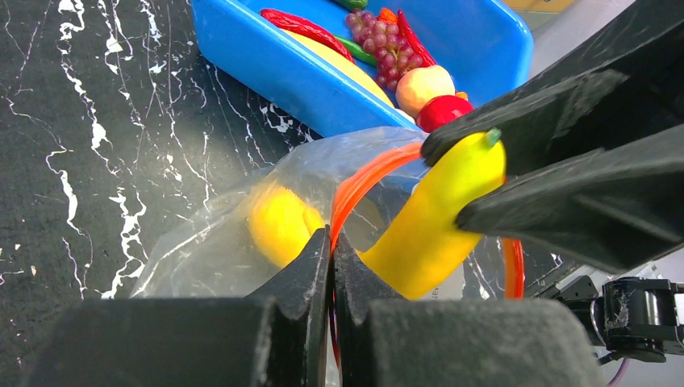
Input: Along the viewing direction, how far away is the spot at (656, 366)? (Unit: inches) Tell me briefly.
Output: The distance between the lens and the spot at (656, 366) is 21.5 in.
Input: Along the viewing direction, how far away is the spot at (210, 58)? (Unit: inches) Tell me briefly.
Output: The distance between the lens and the spot at (210, 58) is 15.7 in.
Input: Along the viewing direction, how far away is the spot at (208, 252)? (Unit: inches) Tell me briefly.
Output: The distance between the lens and the spot at (208, 252) is 13.0 in.
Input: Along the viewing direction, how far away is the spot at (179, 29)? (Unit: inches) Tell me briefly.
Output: The distance between the lens and the spot at (179, 29) is 16.2 in.
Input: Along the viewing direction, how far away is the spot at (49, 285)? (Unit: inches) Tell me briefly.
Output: The distance between the lens and the spot at (49, 285) is 11.2 in.
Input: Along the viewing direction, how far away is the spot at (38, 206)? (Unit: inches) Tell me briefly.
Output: The distance between the lens and the spot at (38, 206) is 11.8 in.
